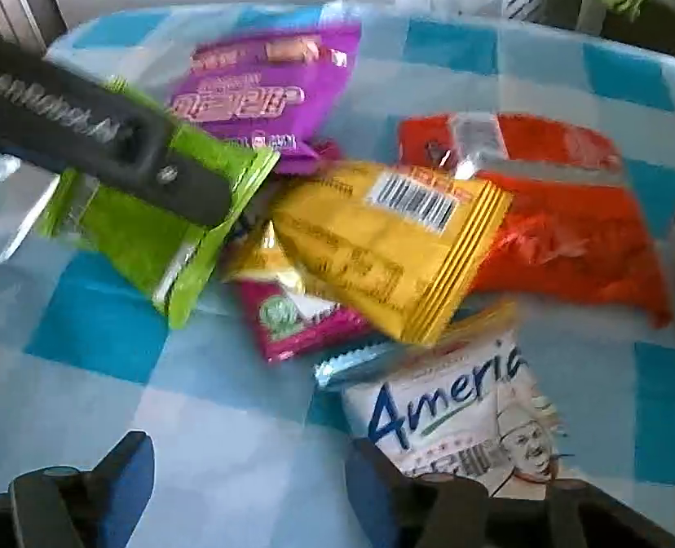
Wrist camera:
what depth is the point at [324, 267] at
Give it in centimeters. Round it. Somewhere near 18 cm.
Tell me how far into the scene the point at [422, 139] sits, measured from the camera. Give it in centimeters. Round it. The camera is 25 cm from the point at [422, 139].
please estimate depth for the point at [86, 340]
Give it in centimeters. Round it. Its depth is about 21 cm.
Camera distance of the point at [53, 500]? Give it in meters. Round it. Estimated at 0.08 m.
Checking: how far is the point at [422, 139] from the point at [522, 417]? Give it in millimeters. About 126 mm, straight-line.
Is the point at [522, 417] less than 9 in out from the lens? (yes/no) Yes.
